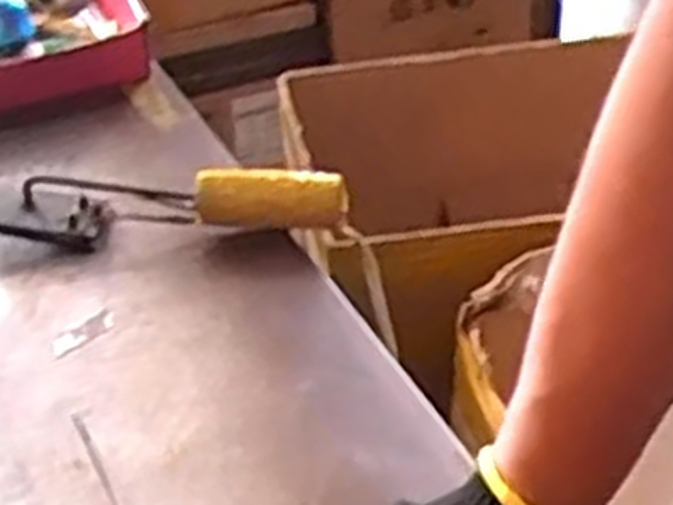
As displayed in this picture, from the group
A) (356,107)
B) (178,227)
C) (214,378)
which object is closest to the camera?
(214,378)

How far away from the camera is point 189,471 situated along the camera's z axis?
0.642 meters

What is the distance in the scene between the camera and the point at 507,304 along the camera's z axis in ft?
4.014

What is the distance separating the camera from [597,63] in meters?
1.687

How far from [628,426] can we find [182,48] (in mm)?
1988

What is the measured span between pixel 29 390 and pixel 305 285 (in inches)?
7.91

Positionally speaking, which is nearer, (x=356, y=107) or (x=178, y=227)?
(x=178, y=227)

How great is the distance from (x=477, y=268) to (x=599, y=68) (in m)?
0.514

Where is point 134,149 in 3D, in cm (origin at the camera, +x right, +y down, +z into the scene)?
(-16.0, -8.1, 96.8)

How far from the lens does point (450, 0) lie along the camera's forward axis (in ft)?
8.662

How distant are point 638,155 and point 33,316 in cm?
46.5

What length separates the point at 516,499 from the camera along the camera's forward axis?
1.629 ft

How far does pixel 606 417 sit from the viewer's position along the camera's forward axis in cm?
48.6

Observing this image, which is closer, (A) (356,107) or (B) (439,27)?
(A) (356,107)

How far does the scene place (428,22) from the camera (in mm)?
2636

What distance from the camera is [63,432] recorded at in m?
0.682

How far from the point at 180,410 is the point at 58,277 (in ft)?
0.627

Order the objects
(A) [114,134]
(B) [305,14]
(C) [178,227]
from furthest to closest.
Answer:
(B) [305,14], (A) [114,134], (C) [178,227]

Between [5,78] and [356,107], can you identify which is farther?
[356,107]

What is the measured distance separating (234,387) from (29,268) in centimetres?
22.8

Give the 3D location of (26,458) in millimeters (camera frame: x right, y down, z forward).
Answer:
(-172, 114, 666)

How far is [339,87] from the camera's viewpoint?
1.589 meters

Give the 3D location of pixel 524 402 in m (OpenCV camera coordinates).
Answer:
(0.074, 0.059, 0.485)
